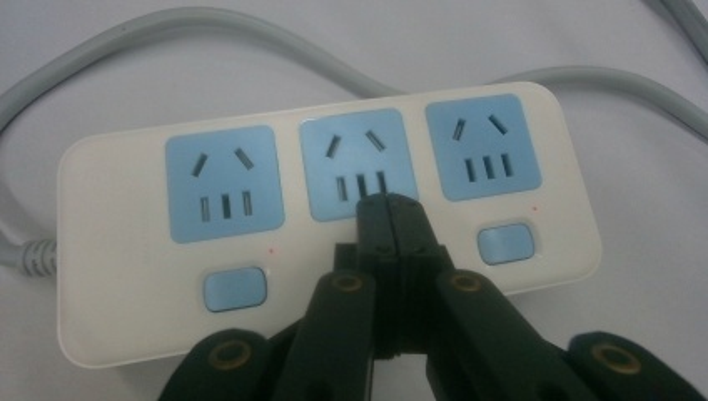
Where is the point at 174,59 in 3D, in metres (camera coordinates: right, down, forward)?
(-0.073, -0.059, 0.148)

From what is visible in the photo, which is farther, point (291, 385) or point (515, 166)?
point (515, 166)

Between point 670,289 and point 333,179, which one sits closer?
point 333,179

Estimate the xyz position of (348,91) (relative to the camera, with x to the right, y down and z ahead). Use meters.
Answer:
(-0.002, -0.046, 0.149)

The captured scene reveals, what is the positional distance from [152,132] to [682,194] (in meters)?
0.206

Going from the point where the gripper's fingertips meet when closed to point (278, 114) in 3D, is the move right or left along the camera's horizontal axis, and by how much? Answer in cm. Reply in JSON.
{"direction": "left", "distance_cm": 3.3}

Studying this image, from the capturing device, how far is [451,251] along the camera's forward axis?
0.111 metres

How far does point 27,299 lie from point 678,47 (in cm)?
28.9

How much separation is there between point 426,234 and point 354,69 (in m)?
0.095

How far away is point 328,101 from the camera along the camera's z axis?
0.484ft

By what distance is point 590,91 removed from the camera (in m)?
0.160

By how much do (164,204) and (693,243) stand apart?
0.201 meters

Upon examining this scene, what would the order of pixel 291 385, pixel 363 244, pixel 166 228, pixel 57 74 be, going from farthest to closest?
pixel 57 74
pixel 166 228
pixel 363 244
pixel 291 385

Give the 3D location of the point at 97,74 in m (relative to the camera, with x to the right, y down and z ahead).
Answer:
(-0.103, -0.051, 0.145)

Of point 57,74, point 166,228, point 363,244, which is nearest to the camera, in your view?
point 363,244

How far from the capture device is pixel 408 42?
15.7 cm

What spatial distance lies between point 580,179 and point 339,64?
99mm

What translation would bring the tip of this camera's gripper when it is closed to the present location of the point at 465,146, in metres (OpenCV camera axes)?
(0.028, -0.026, 0.006)

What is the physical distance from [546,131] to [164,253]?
0.419ft

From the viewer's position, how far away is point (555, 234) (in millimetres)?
114

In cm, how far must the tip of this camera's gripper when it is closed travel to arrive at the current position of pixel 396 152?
2.4

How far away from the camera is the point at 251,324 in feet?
0.336

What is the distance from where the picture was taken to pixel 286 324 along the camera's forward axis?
0.338 ft

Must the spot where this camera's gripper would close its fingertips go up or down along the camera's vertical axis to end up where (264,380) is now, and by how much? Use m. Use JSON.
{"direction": "down", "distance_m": 0.019}

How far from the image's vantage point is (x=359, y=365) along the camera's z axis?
5.2 cm

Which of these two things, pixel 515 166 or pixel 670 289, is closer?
pixel 515 166

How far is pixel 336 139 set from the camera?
0.114 meters
